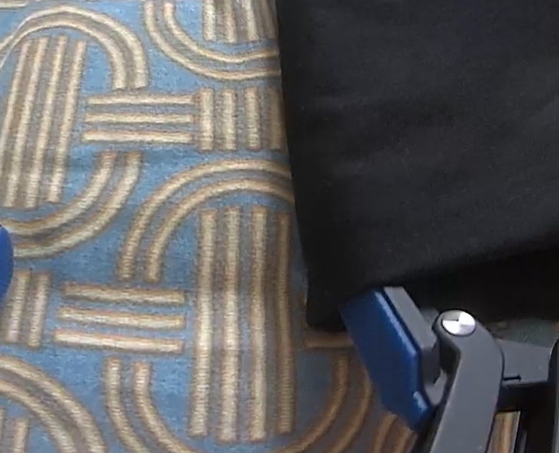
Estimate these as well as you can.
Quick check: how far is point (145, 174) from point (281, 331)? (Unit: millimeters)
57mm

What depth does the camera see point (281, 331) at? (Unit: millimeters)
120mm

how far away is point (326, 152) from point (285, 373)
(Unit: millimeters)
57mm

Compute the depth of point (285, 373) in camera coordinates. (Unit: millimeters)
117mm

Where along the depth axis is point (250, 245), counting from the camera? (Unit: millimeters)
125mm

